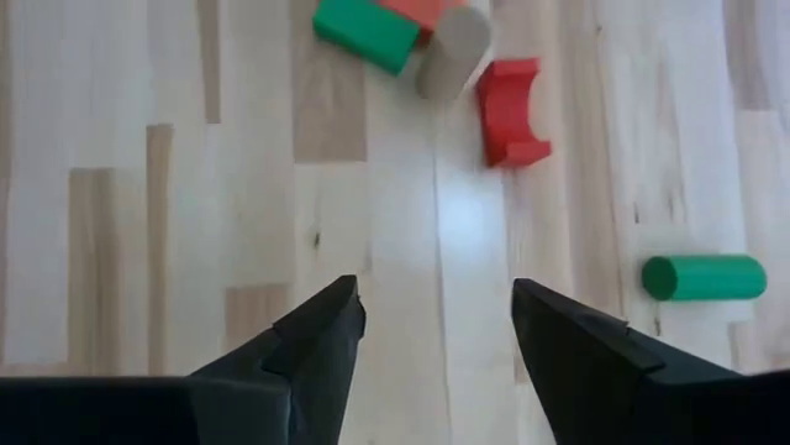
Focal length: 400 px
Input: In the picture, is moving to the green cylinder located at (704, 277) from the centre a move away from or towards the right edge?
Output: towards
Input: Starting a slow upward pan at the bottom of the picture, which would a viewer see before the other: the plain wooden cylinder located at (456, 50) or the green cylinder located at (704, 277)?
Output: the green cylinder
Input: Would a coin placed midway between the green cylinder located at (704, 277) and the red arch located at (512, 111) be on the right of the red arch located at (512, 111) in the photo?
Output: yes
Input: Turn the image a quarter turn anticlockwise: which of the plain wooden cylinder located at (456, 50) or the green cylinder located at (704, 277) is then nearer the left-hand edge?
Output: the plain wooden cylinder
